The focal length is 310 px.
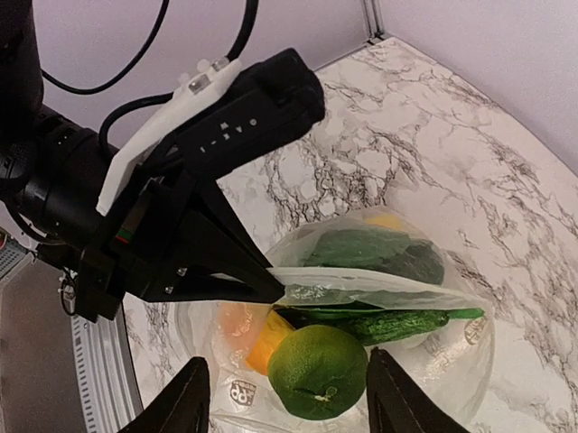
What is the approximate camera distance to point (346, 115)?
49.6 centimetres

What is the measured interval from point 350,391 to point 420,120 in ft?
1.334

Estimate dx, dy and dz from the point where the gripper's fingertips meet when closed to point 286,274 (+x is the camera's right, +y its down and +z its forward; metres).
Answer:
(0.002, -0.019, 0.077)

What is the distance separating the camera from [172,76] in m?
0.547

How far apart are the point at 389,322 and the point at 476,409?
18.3 cm

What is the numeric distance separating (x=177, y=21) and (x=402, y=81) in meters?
0.421

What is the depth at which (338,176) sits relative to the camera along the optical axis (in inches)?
17.35

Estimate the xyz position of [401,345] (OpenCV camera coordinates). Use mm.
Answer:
(126, 137, 292)

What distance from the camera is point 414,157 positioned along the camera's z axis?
0.412m

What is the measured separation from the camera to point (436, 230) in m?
0.351

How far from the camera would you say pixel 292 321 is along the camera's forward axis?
0.239 m

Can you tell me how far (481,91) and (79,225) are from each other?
57.6 centimetres

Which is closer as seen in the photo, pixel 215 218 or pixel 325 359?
pixel 215 218

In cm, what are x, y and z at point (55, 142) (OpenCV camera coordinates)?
(-10.6, -3.3, 11.7)

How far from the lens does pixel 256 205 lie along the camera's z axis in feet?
1.523

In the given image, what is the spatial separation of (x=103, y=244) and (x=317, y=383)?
0.156 m

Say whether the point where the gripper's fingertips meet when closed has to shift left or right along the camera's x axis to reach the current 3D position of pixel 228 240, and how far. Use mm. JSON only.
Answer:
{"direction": "left", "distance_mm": 27}

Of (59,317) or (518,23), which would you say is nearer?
(518,23)

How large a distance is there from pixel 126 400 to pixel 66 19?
629 millimetres

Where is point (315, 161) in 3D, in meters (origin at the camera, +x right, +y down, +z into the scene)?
(0.052, -0.079, 0.467)

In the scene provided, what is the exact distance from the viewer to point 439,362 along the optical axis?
275 millimetres

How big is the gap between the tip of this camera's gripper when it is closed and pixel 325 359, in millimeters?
106

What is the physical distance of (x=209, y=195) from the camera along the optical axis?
0.152 meters

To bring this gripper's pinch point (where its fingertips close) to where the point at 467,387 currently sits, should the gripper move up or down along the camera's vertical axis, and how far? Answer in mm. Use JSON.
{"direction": "down", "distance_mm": 129}

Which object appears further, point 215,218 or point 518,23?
point 518,23

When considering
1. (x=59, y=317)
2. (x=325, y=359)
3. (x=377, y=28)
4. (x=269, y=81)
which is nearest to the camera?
(x=269, y=81)

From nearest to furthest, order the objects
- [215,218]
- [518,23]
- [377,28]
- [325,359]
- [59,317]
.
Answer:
[215,218] → [325,359] → [518,23] → [59,317] → [377,28]
